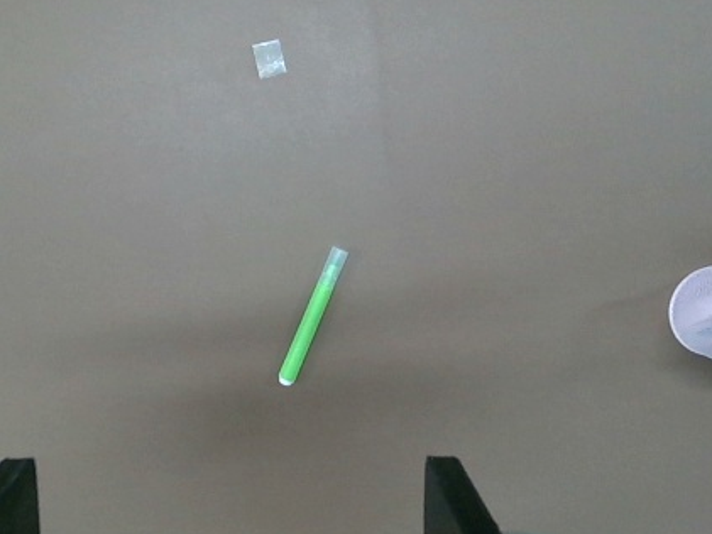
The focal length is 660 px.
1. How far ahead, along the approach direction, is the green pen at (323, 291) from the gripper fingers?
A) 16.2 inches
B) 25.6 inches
A
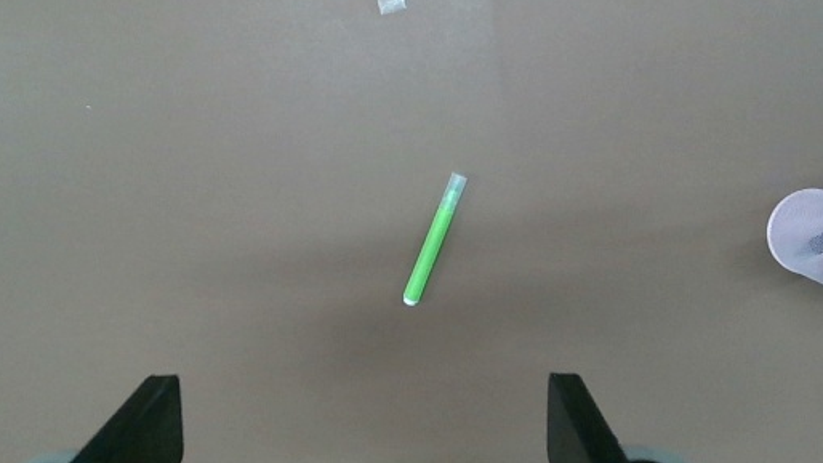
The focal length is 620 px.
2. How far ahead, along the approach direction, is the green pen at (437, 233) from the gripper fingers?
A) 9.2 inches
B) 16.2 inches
B
